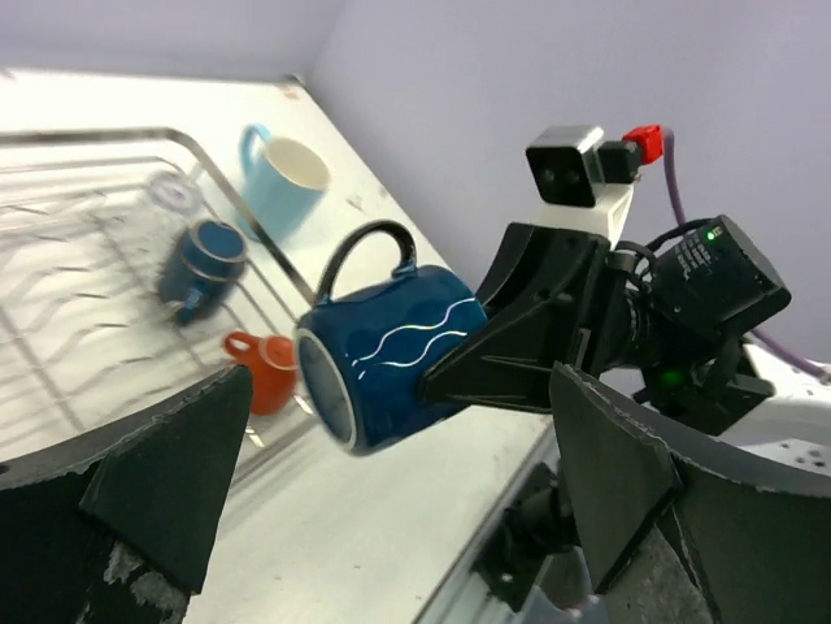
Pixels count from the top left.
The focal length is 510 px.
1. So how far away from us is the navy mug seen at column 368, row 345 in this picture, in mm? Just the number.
243
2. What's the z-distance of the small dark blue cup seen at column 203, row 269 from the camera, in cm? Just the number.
42.5
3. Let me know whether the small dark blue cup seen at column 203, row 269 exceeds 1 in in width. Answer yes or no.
yes
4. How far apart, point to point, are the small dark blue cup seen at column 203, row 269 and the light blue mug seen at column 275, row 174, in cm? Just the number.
15.8
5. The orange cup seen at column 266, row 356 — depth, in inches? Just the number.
16.9
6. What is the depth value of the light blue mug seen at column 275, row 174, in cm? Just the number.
53.4
